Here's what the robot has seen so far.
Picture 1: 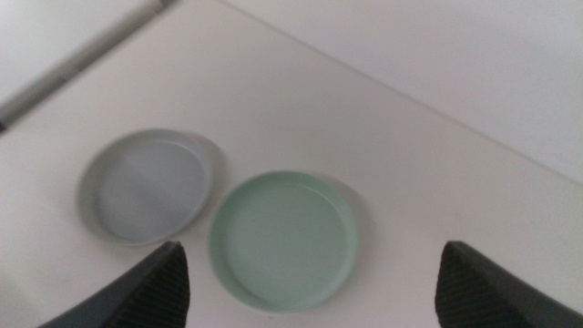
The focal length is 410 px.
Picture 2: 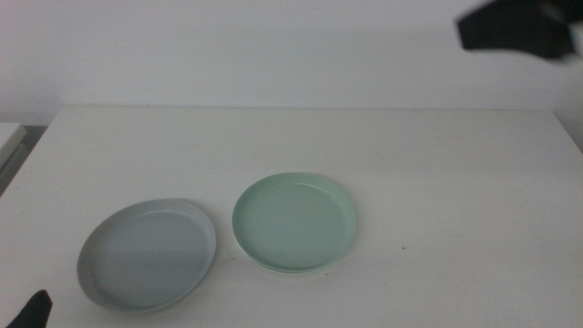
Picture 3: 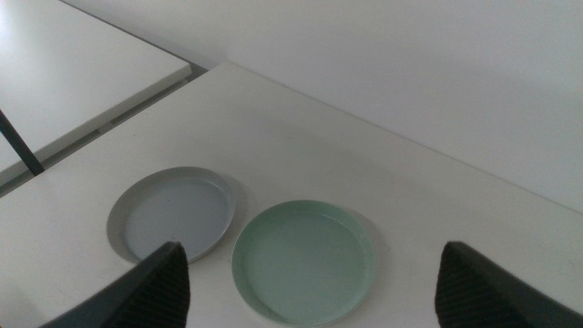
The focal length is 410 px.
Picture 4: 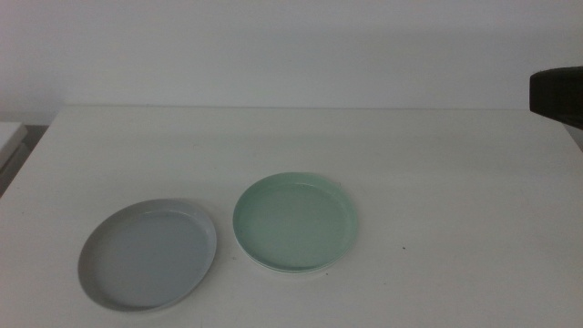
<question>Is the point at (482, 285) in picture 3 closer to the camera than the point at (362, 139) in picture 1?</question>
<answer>Yes</answer>
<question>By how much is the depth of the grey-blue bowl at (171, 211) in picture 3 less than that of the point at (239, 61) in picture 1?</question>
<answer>3.8 inches</answer>
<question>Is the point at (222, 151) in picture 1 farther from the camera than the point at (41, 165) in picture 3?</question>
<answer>No</answer>
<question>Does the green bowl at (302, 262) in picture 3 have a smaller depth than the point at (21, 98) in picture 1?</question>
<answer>Yes</answer>
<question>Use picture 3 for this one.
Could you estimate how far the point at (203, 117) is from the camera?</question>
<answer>30.7 inches</answer>
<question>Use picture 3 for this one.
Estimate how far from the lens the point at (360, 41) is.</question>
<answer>25.8 inches</answer>
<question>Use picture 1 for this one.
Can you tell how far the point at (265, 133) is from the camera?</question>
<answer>24.5 inches</answer>
